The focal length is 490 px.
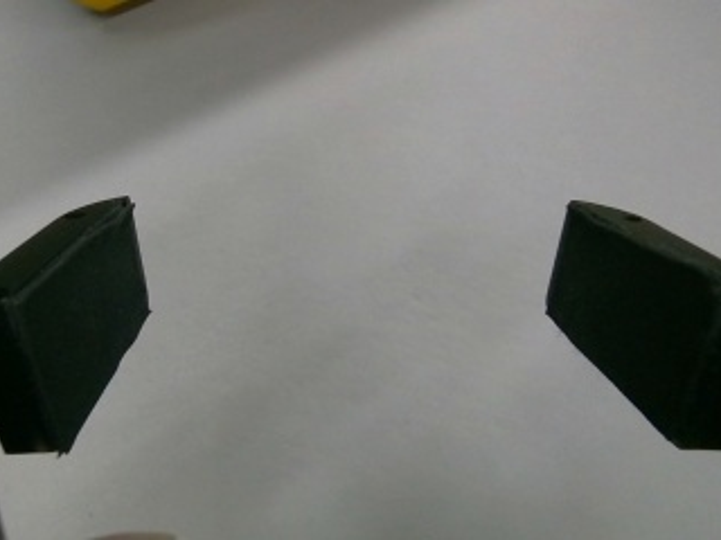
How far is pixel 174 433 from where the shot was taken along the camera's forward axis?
0.143 meters

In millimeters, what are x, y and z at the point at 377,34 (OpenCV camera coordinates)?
(7, -100, 209)

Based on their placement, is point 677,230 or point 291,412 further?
point 677,230

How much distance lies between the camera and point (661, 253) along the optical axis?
0.077m

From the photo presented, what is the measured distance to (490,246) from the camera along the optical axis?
0.560 ft

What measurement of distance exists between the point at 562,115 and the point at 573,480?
130 millimetres

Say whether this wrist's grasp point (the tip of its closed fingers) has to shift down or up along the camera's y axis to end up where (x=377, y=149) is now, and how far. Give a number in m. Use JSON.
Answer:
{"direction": "up", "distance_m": 0.041}

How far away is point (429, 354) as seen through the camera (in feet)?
0.510

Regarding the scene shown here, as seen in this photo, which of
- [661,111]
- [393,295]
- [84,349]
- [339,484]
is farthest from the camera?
[661,111]

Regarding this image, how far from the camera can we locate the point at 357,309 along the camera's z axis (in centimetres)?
16.1

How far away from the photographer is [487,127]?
0.625 feet

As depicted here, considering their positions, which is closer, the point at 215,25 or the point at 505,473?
the point at 505,473

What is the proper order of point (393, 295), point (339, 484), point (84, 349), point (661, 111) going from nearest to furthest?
point (84, 349) → point (339, 484) → point (393, 295) → point (661, 111)

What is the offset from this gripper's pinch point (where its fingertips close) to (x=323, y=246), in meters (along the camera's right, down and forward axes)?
(-0.009, -0.004, 0.062)

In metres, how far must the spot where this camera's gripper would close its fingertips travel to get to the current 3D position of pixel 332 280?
0.058

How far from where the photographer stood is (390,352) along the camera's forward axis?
15.5 cm

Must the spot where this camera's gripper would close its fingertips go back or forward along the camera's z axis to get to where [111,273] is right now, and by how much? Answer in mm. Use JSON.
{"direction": "back", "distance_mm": 25}

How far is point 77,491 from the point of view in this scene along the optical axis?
0.445 feet

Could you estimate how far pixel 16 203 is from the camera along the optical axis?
0.174 m

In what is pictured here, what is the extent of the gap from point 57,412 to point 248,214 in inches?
4.45

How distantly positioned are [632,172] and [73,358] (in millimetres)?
186

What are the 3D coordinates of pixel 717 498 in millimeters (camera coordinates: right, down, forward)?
(97, 62, 141)

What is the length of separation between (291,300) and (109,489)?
0.078 m

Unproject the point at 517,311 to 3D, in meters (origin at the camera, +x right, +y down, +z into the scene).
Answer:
(0.050, 0.013, 0.161)

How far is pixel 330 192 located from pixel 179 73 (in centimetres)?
8.8

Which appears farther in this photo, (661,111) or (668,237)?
(661,111)

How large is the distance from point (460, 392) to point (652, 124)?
0.418 ft
